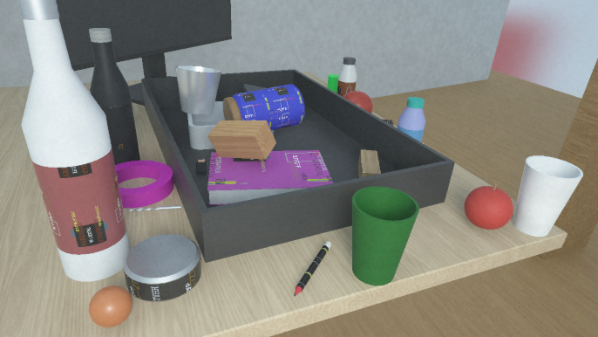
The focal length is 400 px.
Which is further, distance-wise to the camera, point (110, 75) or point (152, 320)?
point (110, 75)

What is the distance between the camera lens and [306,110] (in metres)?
1.023

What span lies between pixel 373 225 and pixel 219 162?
33.8 cm

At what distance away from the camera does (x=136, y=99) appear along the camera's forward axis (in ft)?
3.296

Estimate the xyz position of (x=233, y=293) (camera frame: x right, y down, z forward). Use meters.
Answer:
(-0.076, 0.145, 0.460)

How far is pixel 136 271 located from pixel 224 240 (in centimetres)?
10.9

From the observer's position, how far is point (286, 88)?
75.4cm

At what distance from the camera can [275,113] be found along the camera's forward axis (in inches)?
28.86

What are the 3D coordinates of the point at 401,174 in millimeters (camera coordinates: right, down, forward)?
(151, 8, 588)

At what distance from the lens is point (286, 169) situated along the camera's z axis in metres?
0.673

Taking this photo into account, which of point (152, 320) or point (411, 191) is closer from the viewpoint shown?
point (152, 320)

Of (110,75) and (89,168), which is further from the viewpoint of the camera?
(110,75)

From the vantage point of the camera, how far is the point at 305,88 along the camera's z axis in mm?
1045

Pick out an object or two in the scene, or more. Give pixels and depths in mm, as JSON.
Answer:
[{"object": "jar", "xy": [267, 106], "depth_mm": 726}, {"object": "ball", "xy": [111, 306], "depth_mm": 391}, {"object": "cup", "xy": [197, 88], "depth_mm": 784}, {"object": "bottle", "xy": [71, 153], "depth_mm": 393}]

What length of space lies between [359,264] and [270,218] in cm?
12.7

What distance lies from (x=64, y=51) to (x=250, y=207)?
0.254m

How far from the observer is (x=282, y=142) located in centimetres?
83.7

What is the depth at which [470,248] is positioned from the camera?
0.557 meters
